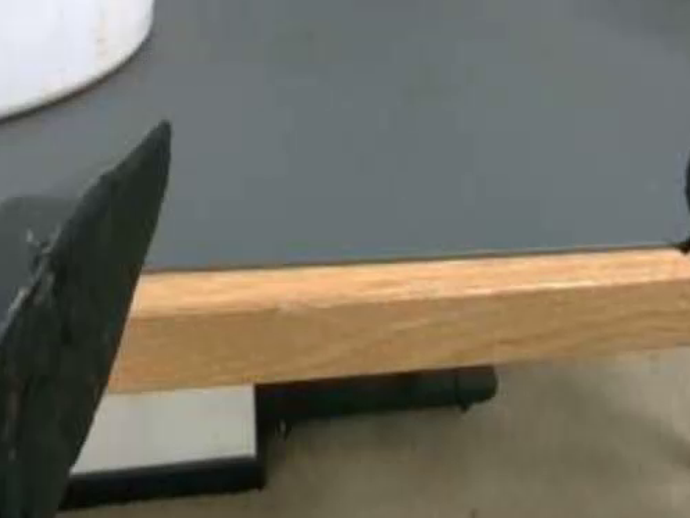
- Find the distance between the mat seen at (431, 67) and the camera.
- That's 13.3 in.
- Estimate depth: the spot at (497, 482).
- 47.4 in.
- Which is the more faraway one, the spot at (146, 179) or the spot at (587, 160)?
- The spot at (587, 160), I'd say.
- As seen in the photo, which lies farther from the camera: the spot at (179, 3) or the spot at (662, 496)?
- Probably the spot at (662, 496).
